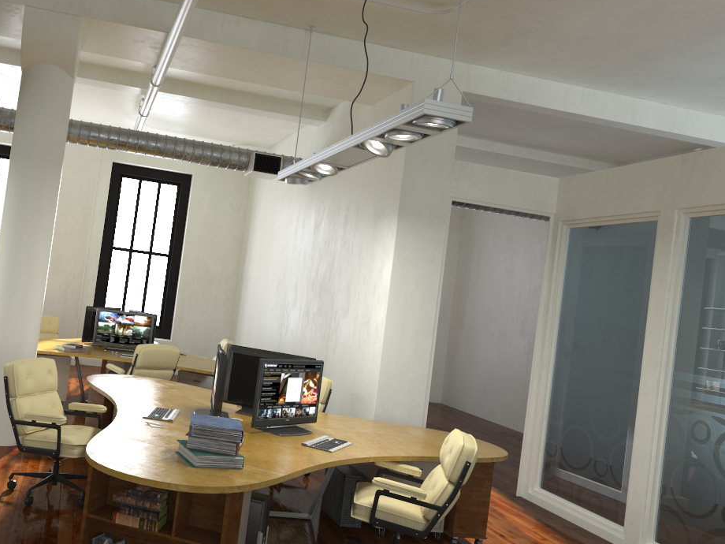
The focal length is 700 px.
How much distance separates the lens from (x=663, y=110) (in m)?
8.61

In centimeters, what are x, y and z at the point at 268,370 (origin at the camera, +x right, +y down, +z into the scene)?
(-69, 73, 516)

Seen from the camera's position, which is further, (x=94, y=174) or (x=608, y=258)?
(x=94, y=174)

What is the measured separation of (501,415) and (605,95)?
6849 mm

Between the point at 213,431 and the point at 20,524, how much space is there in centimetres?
169

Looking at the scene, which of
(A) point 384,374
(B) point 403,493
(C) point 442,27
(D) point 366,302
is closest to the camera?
(B) point 403,493

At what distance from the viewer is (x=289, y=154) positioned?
11443 mm

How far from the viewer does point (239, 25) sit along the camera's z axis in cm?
674

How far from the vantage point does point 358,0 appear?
6271mm

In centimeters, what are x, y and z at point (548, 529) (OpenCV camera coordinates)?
(163, 232, 683)

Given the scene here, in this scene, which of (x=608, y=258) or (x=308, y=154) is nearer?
(x=608, y=258)

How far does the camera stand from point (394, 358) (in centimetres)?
737

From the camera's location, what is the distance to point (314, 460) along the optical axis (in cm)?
458

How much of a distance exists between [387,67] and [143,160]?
716 cm

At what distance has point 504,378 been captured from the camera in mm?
13552

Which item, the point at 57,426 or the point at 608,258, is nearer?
the point at 57,426

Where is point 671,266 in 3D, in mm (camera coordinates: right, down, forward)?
(2551, -46, 6640)

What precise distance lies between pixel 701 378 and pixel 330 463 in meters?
3.33

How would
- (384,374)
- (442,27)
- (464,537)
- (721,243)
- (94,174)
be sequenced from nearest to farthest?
(464,537) → (721,243) → (442,27) → (384,374) → (94,174)

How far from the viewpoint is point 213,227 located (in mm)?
13522

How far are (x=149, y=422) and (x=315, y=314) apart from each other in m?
4.53

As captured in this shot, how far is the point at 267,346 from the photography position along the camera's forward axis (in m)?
11.1

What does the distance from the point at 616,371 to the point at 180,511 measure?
4.70m
